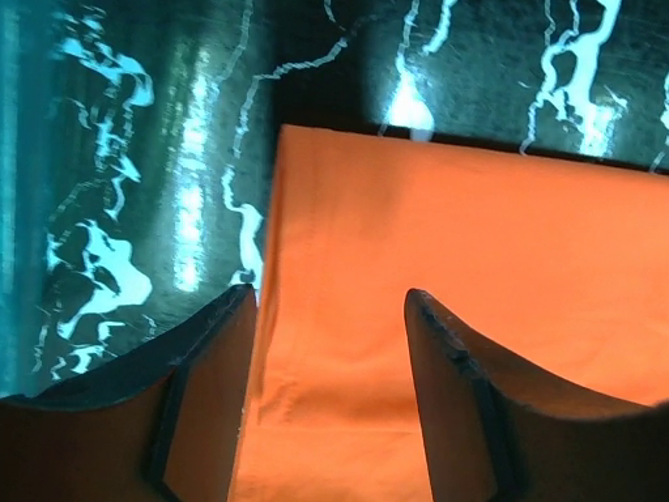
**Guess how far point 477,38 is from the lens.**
16.8 cm

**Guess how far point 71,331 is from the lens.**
21.6 cm

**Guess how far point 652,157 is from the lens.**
19.1 cm

